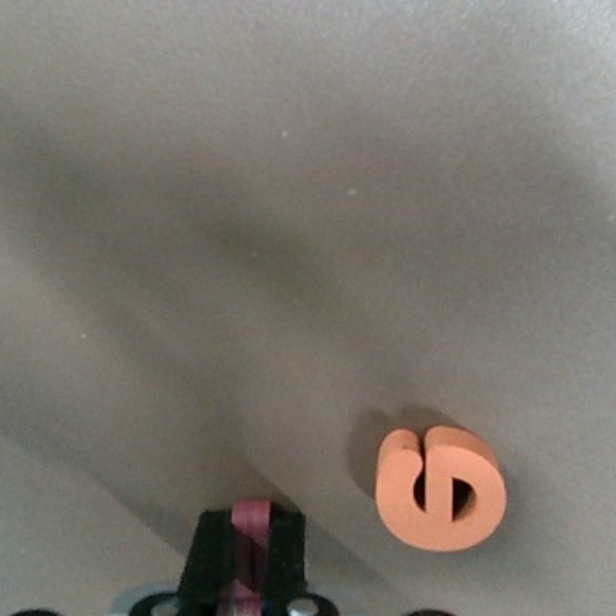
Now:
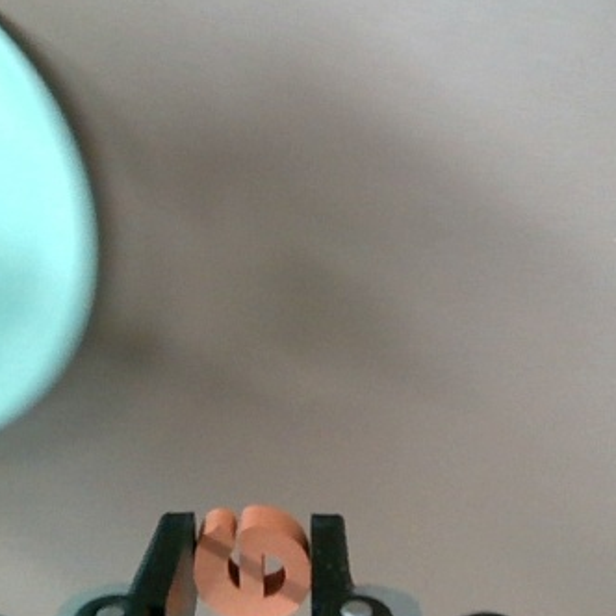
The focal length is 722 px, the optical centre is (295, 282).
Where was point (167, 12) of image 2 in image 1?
out of view
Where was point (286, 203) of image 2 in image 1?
out of view
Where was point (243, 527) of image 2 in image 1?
moved
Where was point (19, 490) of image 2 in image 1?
out of view
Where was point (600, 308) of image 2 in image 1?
out of view
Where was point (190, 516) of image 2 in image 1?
on the gripper
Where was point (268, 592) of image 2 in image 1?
moved
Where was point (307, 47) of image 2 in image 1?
out of view
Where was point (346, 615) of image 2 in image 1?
on the gripper
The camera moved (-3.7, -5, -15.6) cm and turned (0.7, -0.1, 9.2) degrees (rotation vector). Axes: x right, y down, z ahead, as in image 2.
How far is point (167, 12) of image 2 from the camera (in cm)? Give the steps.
Same point in image 1: out of view, so can't triangulate
Depth ≈ 24.5 cm
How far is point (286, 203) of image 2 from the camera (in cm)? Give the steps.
Same point in image 1: out of view, so can't triangulate
Depth ≈ 26.6 cm
